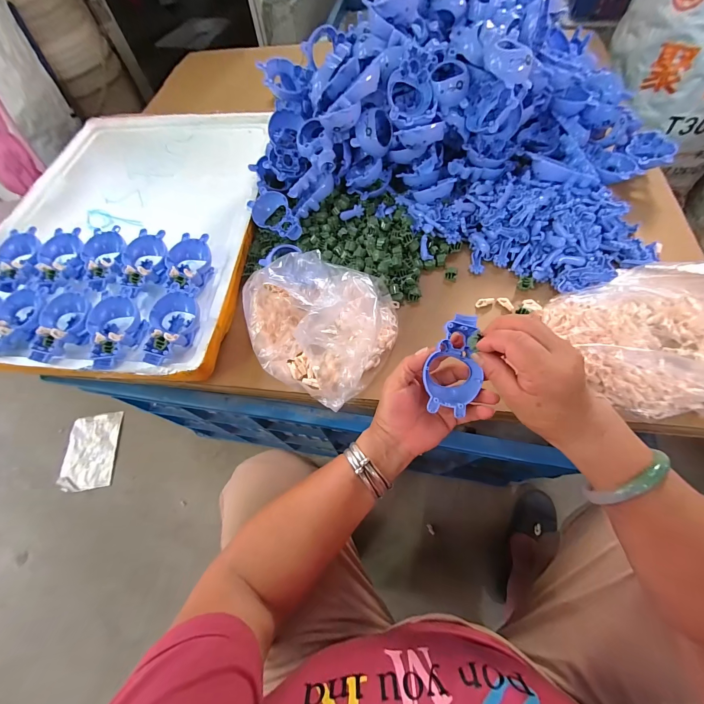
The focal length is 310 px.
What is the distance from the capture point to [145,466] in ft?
2.625

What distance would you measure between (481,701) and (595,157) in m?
0.682

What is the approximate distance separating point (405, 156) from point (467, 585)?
0.820m

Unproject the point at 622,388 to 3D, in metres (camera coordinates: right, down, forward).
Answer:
(0.305, 0.041, 0.345)

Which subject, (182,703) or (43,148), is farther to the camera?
(43,148)

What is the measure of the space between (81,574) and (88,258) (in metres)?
0.751

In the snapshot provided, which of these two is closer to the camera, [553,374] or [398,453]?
[553,374]

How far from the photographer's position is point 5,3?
783mm

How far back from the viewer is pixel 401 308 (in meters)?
0.433

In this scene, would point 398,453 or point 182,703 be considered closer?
point 182,703

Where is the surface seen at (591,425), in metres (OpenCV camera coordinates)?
(0.194, 0.060, 0.248)

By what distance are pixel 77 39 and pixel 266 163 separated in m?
1.118

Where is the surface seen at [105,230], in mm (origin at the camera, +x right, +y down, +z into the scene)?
(-366, -180, 456)

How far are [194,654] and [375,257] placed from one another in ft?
1.427

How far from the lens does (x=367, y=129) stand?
16.88 inches

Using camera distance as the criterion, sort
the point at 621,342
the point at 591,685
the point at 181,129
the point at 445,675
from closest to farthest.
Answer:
the point at 445,675, the point at 591,685, the point at 621,342, the point at 181,129

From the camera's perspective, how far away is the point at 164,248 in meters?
0.433

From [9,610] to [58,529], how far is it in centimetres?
18.0

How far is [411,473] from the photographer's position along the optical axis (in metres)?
0.764

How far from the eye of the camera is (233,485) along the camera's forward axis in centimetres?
37.3

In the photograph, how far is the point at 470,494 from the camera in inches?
28.36

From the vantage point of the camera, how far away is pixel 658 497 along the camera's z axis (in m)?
0.234

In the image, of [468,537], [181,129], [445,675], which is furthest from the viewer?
[468,537]
